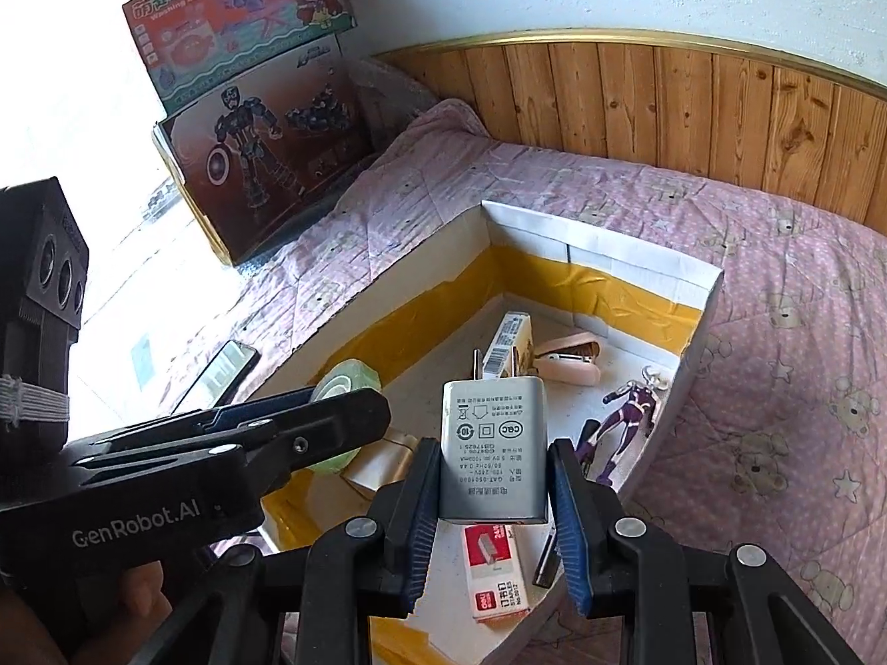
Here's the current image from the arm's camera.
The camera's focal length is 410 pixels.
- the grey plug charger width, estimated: 2.9 cm.
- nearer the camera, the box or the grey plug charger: The grey plug charger.
